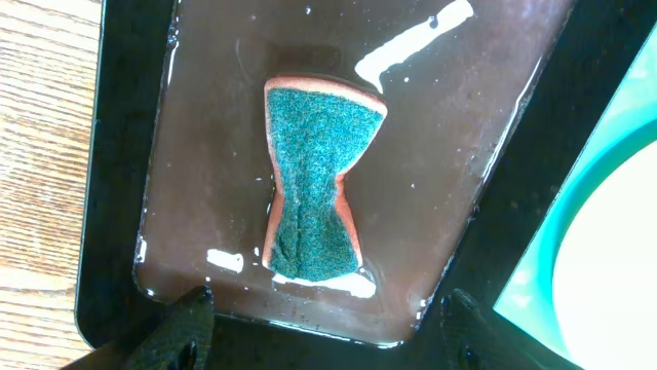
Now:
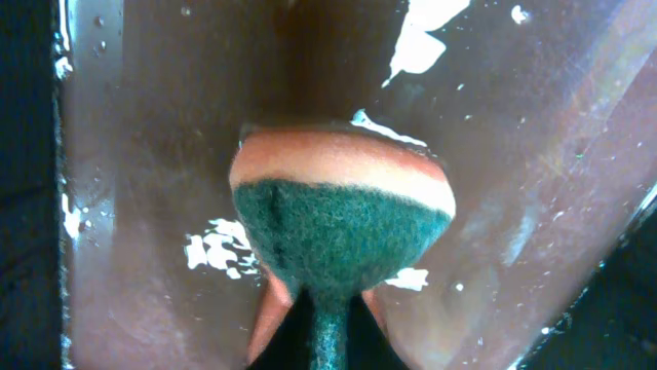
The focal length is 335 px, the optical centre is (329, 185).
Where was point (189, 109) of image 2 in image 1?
[243, 66]
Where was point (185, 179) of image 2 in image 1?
[236, 111]
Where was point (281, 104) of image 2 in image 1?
[298, 63]
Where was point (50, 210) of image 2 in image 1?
[149, 130]
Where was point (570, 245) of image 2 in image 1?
[474, 157]
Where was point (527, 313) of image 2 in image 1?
[454, 209]
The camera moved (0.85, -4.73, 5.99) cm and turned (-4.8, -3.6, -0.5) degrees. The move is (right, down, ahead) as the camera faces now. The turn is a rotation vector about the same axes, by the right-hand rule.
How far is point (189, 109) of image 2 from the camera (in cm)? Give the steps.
Same point in image 1: (243, 66)
Lens distortion: small
Corrected for the turn = (243, 66) rotated by (4.8, 3.6, 0.5) degrees = (264, 35)
Disparity in x = 264 - 189 = 75 px
Pixels from centre = 264 - 329 = -65 px
Depth = (focal length × move right - pixels from centre × move ahead) / disparity = (335 × 0.85 - (-65) × 5.99) / 75 = (284.75 - (-389.35)) / 75 = 674.1 / 75 = 9.0 cm
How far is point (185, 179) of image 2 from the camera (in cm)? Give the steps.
Same point in image 1: (236, 111)
Lens distortion: small
Corrected for the turn = (236, 111) rotated by (4.8, 3.6, 0.5) degrees = (257, 82)
Disparity in y = 82 - 179 = -97 px
Pixels from centre = 82 - 185 = -103 px
Depth = (focal length × move down - pixels from centre × move ahead) / disparity = (335 × (-4.73) - (-103) × 5.99) / (-97) = (-1584.55 - (-616.97)) / (-97) = -967.58 / (-97) = 10.0 cm
